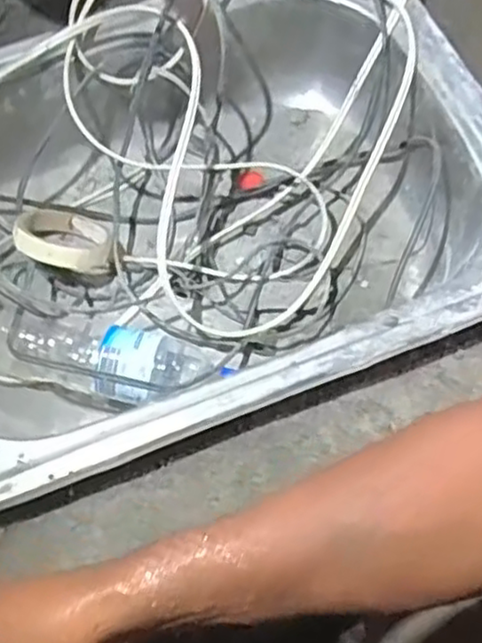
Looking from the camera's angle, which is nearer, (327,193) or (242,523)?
(242,523)

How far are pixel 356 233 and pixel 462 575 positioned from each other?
420 mm

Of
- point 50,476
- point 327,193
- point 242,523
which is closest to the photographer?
point 242,523

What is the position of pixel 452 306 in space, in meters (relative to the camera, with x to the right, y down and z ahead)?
(0.154, -0.009, 0.526)

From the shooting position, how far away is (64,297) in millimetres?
681

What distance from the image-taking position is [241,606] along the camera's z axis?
0.352m

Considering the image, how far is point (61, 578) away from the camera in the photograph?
354 millimetres

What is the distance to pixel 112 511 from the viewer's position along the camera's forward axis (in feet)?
1.616

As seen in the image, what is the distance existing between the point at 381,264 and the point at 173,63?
26.8 centimetres

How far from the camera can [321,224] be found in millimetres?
695

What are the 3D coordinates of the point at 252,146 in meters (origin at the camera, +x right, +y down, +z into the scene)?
(0.011, -0.180, 0.758)

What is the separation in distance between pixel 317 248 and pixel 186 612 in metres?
0.410

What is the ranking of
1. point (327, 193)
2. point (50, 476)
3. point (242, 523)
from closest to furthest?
point (242, 523)
point (50, 476)
point (327, 193)

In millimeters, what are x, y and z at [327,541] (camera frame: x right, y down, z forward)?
(43, 111, 346)

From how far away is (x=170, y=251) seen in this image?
71.6 cm

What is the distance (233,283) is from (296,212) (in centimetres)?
9.7

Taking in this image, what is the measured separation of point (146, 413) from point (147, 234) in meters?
0.266

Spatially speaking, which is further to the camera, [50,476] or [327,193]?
[327,193]

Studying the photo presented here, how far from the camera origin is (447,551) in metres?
0.342

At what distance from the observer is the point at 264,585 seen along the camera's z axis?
1.145ft

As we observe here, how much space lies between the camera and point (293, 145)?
2.475 ft

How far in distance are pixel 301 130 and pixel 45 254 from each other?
303mm
